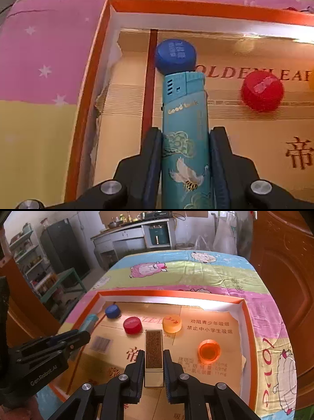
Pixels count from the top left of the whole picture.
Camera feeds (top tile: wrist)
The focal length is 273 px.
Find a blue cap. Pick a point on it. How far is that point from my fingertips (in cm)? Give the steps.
Where the fingertips would meet: pixel (186, 135), depth ≈ 13.1 cm
Blue cap: pixel (175, 56), depth ≈ 19.2 cm
Ahead = object depth - fingertip depth = 19.2 - 13.1 = 6.1 cm
Right of the fingertips ≈ -0.8 cm
Down from the fingertips ≈ -4.1 cm
Total distance = √(ahead² + right² + down²) = √(6.1² + (-0.8)² + (-4.1)²) = 7.4 cm
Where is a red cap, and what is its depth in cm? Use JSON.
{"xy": [262, 91], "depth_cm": 17.8}
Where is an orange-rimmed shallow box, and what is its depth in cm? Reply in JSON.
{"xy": [88, 74], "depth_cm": 15.7}
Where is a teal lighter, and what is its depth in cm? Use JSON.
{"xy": [185, 146], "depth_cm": 11.8}
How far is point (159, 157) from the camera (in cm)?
10.5
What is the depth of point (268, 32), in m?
0.228
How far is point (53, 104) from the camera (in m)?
0.172
